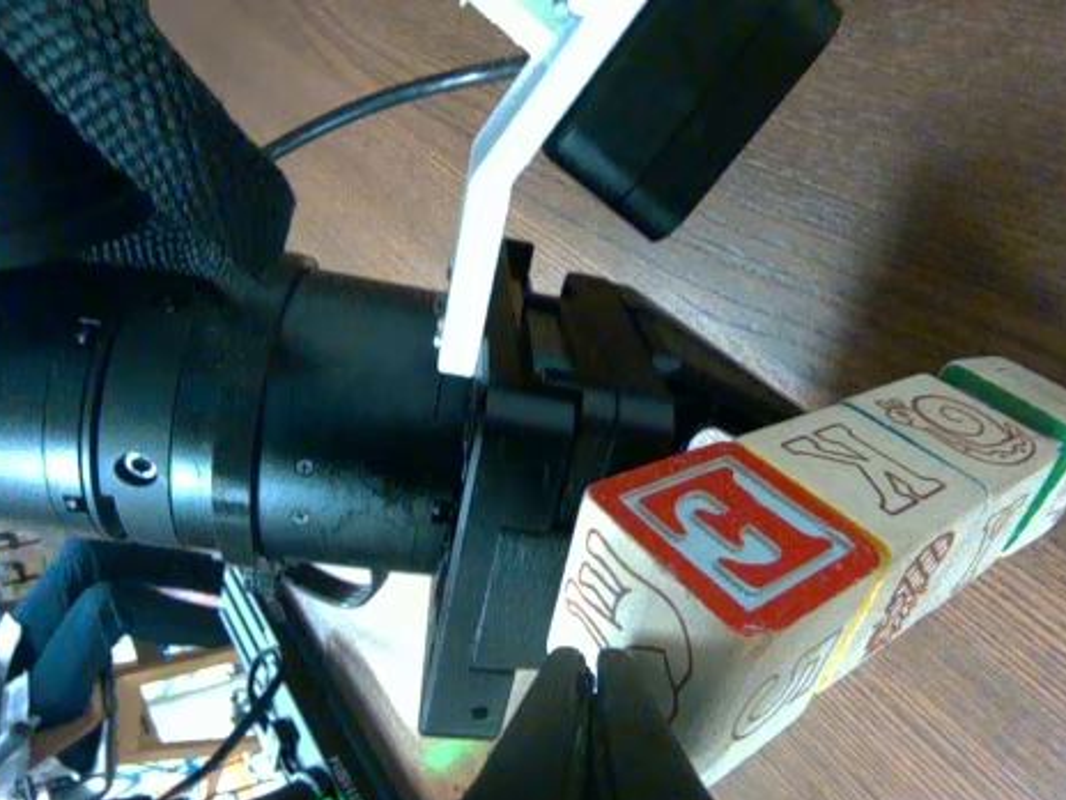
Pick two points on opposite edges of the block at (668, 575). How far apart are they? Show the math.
True span ≈ 3.8 cm
Edge pixels: (579, 514), (816, 677)
Apparent span = √((816 − 579)² + (677 − 514)²) = 288 px
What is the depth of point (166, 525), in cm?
12.5
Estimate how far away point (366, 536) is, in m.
0.130
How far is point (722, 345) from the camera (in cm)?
22.5
